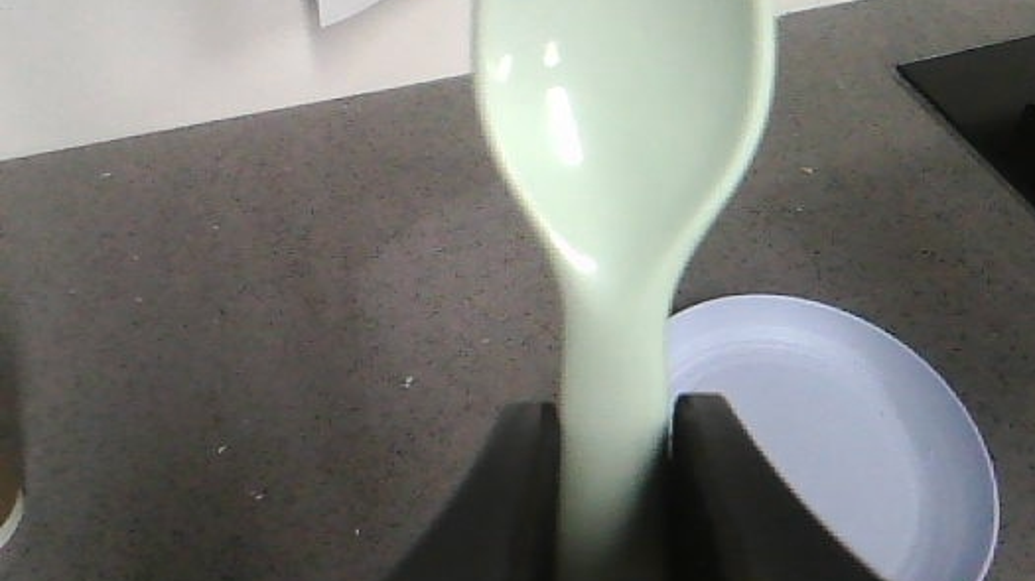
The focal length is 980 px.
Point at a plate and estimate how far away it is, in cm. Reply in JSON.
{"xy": [878, 448], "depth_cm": 58.2}
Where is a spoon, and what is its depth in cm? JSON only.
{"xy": [623, 24], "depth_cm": 13.5}
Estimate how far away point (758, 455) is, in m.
0.10
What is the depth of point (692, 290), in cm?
65.6
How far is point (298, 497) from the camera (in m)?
0.53
